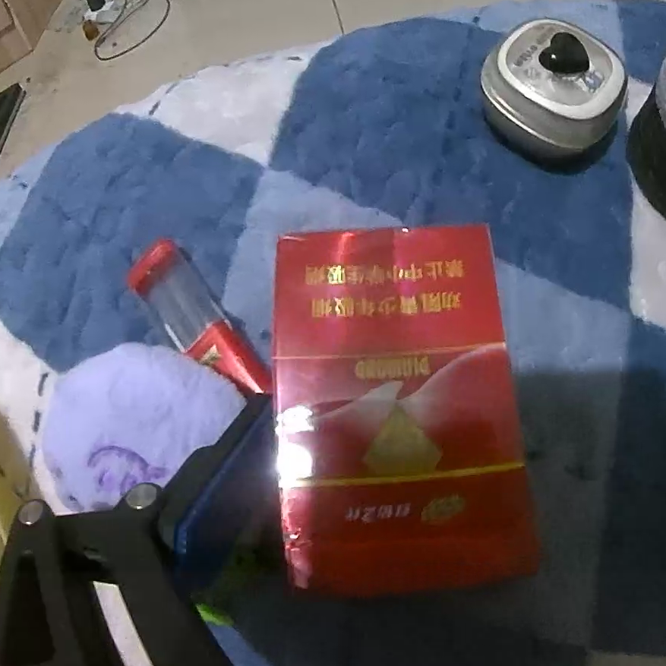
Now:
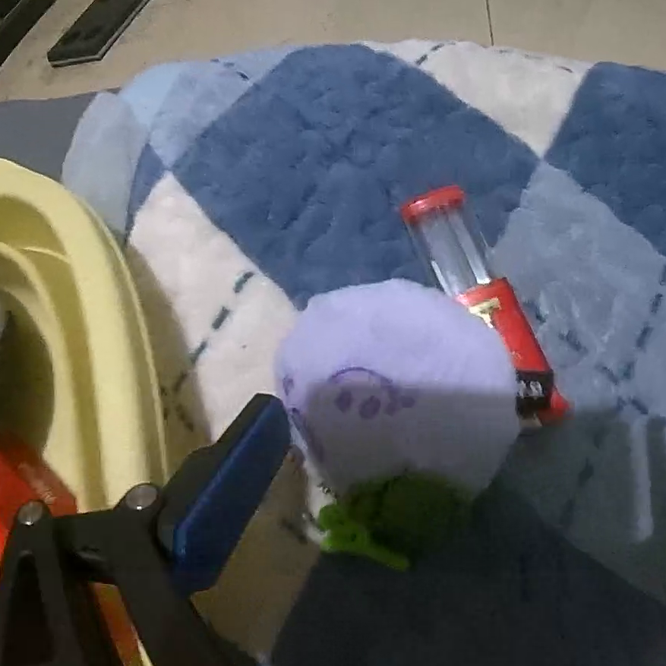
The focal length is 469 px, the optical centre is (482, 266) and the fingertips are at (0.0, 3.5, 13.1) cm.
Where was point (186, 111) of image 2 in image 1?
out of view
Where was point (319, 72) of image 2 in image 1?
[74, 158]
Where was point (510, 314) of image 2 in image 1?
[235, 355]
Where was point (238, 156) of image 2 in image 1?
[21, 268]
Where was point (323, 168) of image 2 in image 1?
[79, 255]
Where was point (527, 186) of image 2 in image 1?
[251, 203]
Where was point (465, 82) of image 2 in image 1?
[191, 115]
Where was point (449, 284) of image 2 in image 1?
[179, 339]
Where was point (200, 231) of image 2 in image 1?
[8, 346]
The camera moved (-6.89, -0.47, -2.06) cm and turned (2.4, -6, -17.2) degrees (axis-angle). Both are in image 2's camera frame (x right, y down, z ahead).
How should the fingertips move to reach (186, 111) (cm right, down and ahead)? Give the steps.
Same point in image 1: out of view, so can't triangulate
Depth: about 16.1 cm
Right of the camera: about -12.5 cm
Down from the camera: about -6.6 cm
Offset = (right, down, depth) - fingertips = (-12.5, -6.6, 16.1) - (0.0, 3.5, 13.1) = (-12.5, -10.1, 3.0) cm
Would closing now pinch that exact spot? no
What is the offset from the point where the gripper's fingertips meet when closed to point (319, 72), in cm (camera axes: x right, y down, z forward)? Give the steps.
Same point in image 1: (74, 158)
Lens distortion: too large to triangulate
Depth: about 17.7 cm
Right of the camera: about -6.9 cm
Down from the camera: about -8.2 cm
Offset = (right, down, depth) - fingertips = (-6.9, -8.2, 17.7) - (0.0, 3.5, 13.1) = (-6.9, -11.7, 4.6) cm
Would closing now pinch that exact spot? no
